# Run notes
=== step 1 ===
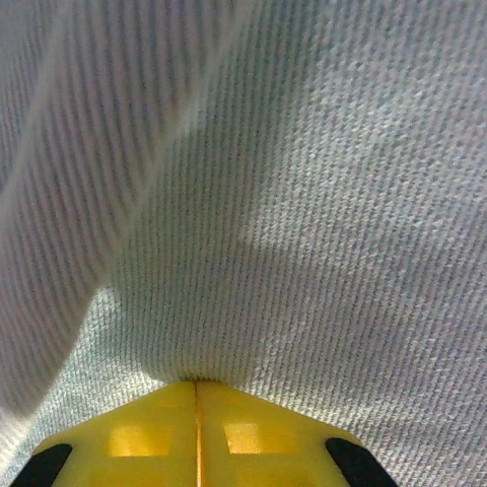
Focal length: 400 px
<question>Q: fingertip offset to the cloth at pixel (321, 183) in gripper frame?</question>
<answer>Right 2.1 cm, up 5.3 cm, back 0.2 cm</answer>
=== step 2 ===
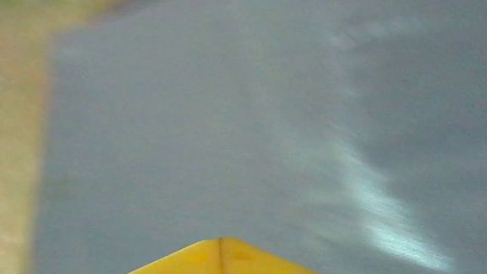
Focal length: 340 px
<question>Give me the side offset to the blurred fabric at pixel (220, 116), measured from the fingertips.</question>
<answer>Right 0.3 cm</answer>
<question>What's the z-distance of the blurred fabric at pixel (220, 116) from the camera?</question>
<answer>26.4 cm</answer>
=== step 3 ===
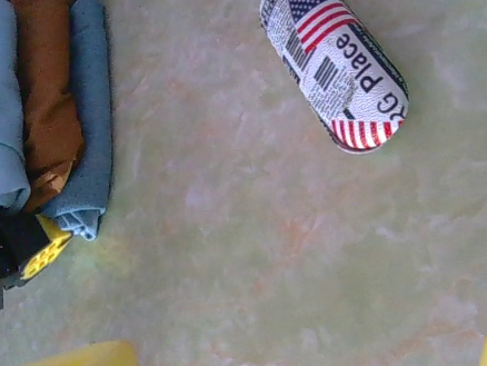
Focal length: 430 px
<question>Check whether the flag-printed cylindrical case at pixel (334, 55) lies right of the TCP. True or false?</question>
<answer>True</answer>
